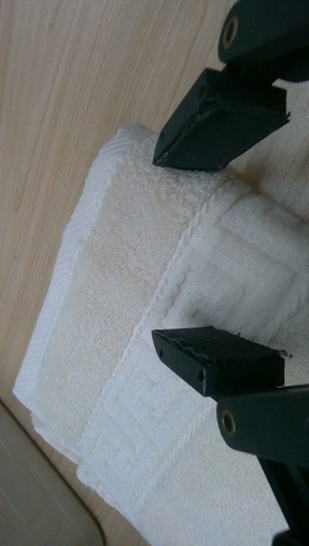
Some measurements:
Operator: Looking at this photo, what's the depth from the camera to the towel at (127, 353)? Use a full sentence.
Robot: Judging by eye, the towel at (127, 353) is 12.1 cm from the camera.
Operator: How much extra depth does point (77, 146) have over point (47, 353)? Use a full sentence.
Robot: With point (47, 353) set to zero depth, point (77, 146) sits at 2.2 cm.
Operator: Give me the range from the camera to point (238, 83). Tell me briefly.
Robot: Along the camera's viewing axis, point (238, 83) is 6.2 cm out.
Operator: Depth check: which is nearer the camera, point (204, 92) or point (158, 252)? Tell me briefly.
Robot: Depth-wise, of point (204, 92) and point (158, 252), the nearer is point (204, 92).
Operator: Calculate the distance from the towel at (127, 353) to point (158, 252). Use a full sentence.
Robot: Measured point to point, the towel at (127, 353) and point (158, 252) are 4.7 cm apart.
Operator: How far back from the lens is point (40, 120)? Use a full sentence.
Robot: Relative to the camera, point (40, 120) sits at a depth of 17.9 cm.
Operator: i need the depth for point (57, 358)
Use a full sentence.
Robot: From the viewpoint of this photo, point (57, 358) is 14.3 cm away.
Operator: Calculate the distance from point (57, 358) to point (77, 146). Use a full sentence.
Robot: A string stretched from point (57, 358) to point (77, 146) would measure 12.2 cm.
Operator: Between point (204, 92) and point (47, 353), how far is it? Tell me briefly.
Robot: Going straight from point (47, 353) to point (204, 92) covers 13.4 cm.
